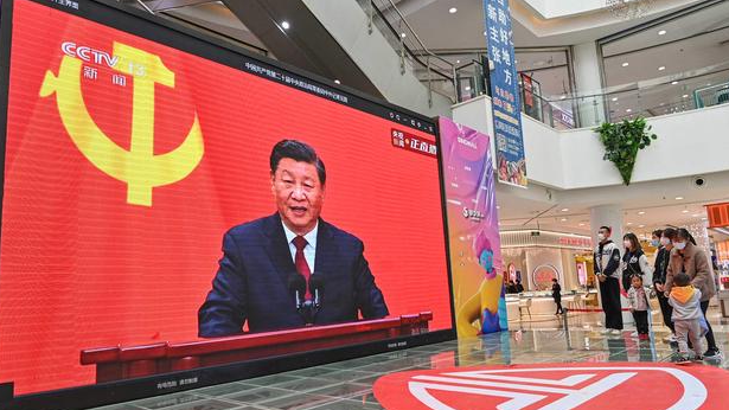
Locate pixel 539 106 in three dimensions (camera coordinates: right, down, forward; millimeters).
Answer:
(3492, -1969, 10215)

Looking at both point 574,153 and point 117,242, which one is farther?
point 574,153

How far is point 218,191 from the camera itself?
168 inches

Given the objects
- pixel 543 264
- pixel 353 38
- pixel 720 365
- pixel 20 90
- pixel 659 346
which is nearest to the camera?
pixel 20 90

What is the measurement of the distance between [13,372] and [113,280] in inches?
30.2

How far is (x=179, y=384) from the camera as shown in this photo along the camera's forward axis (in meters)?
3.74

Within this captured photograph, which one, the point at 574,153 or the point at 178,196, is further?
the point at 574,153

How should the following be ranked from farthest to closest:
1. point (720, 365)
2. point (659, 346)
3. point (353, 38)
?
point (353, 38), point (659, 346), point (720, 365)

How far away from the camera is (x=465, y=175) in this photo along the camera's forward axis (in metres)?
7.27

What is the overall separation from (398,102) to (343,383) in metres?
4.53

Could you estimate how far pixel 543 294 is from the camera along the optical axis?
47.3 ft

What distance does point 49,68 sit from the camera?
136 inches

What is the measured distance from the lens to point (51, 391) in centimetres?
316

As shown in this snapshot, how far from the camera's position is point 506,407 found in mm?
2749

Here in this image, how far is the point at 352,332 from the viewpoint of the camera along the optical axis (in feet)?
16.8

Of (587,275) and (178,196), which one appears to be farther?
(587,275)

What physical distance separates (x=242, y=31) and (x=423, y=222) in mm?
6085

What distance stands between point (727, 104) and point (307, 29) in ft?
27.6

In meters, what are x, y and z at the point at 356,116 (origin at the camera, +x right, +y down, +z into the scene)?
(-0.09, -0.98, 5.69)

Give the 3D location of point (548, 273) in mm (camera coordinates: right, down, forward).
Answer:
(7057, 2617, 19681)

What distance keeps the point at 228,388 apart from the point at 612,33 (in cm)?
1217

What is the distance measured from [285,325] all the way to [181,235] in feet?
4.04

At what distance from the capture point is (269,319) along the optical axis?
445 cm
